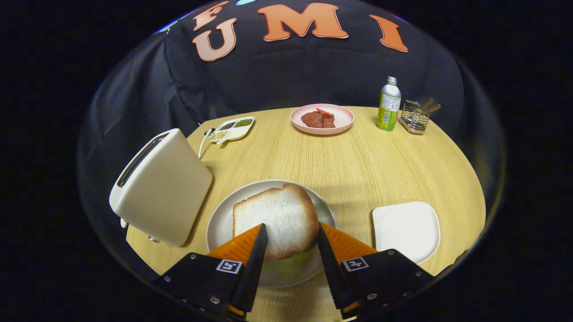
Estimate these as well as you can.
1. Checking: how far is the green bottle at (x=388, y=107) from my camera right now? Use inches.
approximately 12.1 inches
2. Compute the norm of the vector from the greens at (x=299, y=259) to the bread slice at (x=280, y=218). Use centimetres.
approximately 8.4 centimetres
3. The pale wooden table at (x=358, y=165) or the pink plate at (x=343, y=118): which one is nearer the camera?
the pale wooden table
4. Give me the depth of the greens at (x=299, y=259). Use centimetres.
approximately 16.0 centimetres
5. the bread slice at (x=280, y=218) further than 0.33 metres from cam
no
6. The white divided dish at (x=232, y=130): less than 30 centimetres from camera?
no
